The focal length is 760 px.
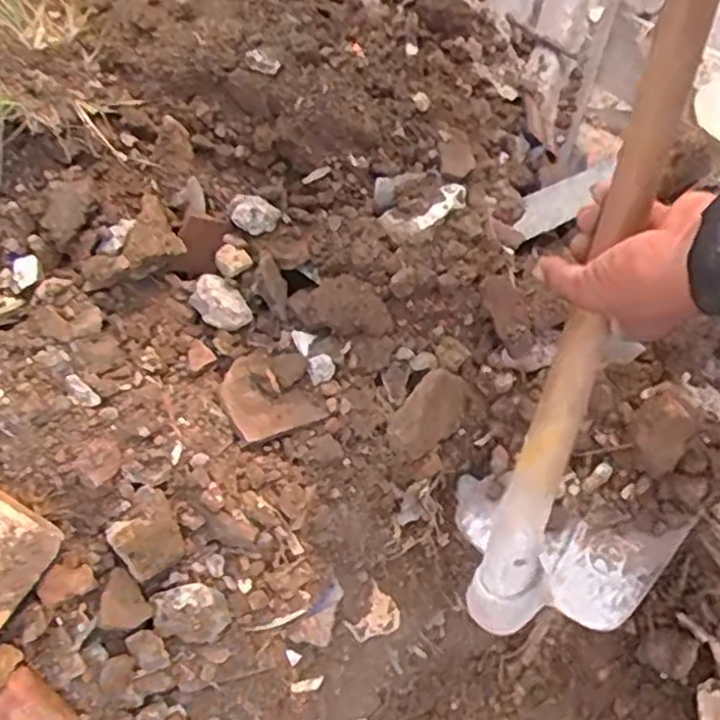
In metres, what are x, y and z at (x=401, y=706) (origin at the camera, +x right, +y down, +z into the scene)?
(0.050, 0.416, 0.918)

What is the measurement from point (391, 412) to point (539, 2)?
60.5 centimetres

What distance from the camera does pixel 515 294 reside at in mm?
783

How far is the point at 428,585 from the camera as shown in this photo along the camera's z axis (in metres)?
0.835

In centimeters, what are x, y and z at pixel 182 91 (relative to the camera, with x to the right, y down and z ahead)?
(-16.9, -25.5, 72.1)

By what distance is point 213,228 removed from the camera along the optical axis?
0.727 metres

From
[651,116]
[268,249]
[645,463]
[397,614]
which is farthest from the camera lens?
[397,614]

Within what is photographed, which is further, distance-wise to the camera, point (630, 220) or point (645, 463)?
point (645, 463)

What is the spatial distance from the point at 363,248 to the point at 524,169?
24.1cm

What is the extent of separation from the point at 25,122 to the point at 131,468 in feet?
1.025

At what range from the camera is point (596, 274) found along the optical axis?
44.0 cm

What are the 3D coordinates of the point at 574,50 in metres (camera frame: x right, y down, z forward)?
(0.278, -0.401, 0.981)

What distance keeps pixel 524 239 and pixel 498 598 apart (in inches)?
15.21

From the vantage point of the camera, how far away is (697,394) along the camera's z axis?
2.787 ft

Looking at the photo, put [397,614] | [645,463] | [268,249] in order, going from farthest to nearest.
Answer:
1. [397,614]
2. [268,249]
3. [645,463]

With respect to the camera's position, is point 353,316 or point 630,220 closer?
point 630,220

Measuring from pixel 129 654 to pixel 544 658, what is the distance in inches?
20.11

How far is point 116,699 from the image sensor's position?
69.2 centimetres

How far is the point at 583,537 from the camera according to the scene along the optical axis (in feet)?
2.278

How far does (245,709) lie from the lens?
2.372 ft

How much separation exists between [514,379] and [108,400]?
0.402m

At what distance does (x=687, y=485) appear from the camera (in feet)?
2.190
